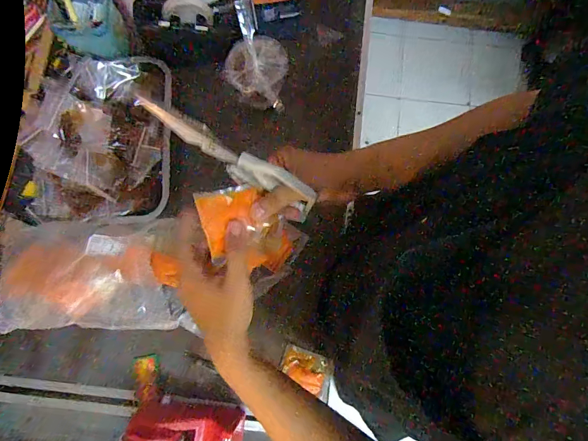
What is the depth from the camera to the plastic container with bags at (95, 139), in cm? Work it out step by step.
Opposite edges: (88, 57), (88, 220)
Real size across the line of sight ≈ 27.6 cm
Size in pixels = 220 − 57 = 163 px
Focal length ≈ 370 px
Depth = focal length × real size ÷ size in pixels = 370 × 27.6 ÷ 163 = 62.7 cm
